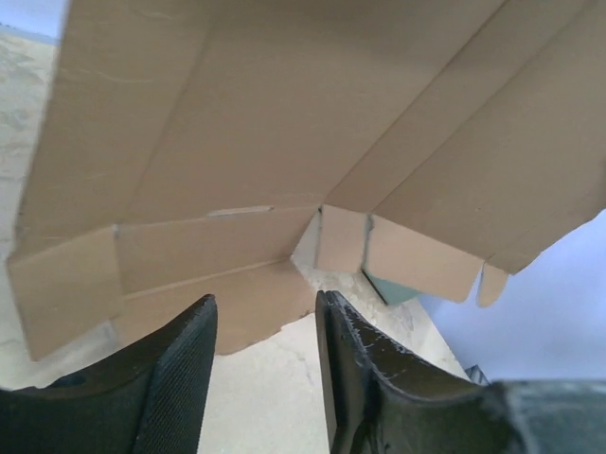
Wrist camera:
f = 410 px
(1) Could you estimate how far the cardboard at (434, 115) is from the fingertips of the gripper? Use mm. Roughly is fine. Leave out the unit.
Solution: 214
